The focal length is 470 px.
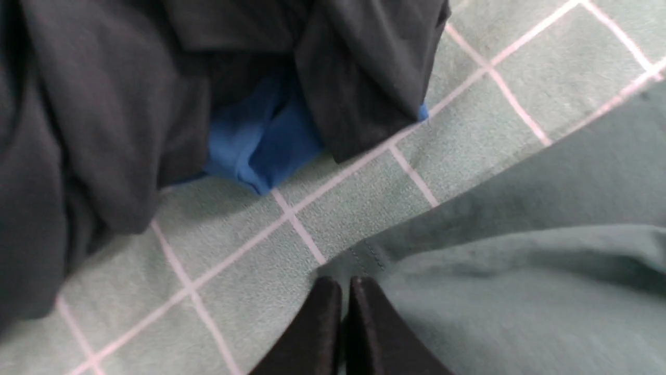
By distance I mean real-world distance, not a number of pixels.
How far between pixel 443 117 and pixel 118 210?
0.124m

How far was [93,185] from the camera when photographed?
146mm

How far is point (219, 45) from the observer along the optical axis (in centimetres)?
15.0

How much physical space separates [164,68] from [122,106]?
0.018m

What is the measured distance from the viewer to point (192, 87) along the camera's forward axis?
0.511 feet

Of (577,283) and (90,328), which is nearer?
(577,283)

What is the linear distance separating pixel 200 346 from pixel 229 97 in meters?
0.095

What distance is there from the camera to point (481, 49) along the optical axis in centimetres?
19.2

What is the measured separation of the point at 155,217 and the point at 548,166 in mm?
155

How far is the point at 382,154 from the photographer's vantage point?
0.188 metres

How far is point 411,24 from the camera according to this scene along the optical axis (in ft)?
0.520

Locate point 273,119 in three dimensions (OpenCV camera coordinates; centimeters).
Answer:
(-2.3, -2.8, 17.7)

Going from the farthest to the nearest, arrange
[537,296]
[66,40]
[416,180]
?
1. [416,180]
2. [537,296]
3. [66,40]

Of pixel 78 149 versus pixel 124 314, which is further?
pixel 124 314

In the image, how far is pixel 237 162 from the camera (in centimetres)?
17.0

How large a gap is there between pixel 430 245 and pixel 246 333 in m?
0.078

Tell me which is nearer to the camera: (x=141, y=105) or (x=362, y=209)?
(x=141, y=105)

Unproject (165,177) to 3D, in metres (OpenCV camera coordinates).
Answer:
(-0.060, -0.006, 0.167)

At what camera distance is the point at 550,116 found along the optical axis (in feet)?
0.598

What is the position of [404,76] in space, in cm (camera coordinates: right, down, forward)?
(2.4, -4.1, 16.4)

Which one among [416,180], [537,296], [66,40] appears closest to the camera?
[66,40]

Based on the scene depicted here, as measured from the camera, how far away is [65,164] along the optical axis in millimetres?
142

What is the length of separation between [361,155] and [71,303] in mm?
132
